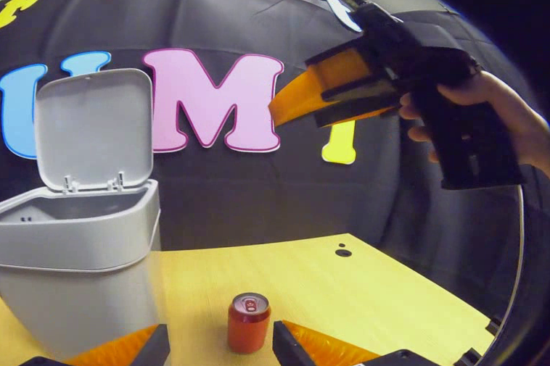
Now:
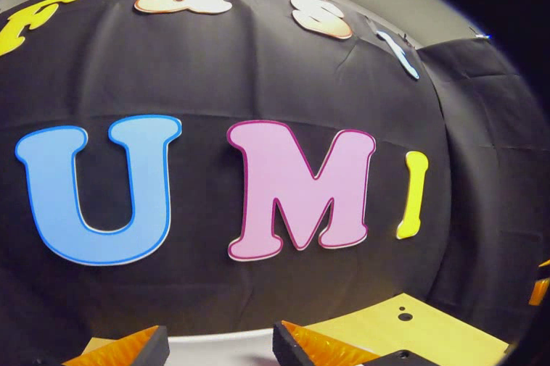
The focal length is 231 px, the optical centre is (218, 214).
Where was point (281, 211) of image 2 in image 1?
[185, 112]
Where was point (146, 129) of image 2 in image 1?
[86, 60]
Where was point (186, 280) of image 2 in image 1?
hidden
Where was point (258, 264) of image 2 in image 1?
[170, 161]
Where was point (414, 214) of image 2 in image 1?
[346, 141]
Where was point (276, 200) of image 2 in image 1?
[179, 102]
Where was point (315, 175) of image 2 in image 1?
[216, 85]
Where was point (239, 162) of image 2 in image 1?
[151, 78]
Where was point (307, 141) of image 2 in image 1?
[212, 62]
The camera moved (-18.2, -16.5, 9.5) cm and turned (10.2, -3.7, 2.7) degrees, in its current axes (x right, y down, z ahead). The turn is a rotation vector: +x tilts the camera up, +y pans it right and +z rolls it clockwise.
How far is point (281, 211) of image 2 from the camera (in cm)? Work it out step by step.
In image 1: (185, 112)
Lens distortion: too large to triangulate
Depth by eye ≈ 45.8 cm
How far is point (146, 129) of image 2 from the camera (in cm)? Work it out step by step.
In image 1: (86, 60)
Lens distortion: too large to triangulate
Depth by eye ≈ 36.9 cm
